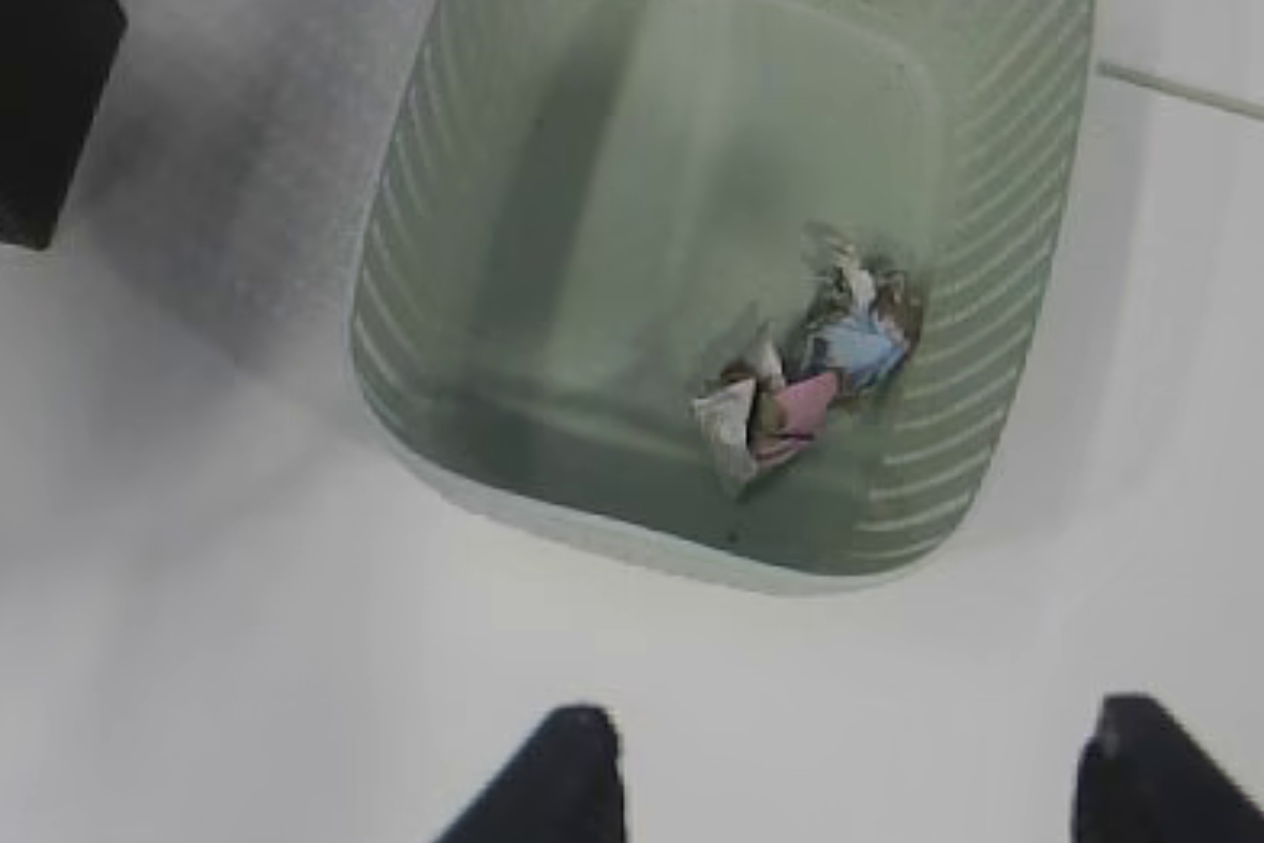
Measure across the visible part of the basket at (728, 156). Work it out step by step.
Real size ≈ 16.0 cm
Edges: (416, 52), (1060, 231)
Size in pixels = √((1060 - 416)² + (231 - 52)²) = 668 px
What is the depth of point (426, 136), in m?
0.381
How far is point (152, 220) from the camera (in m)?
0.428
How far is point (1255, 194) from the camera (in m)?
0.501
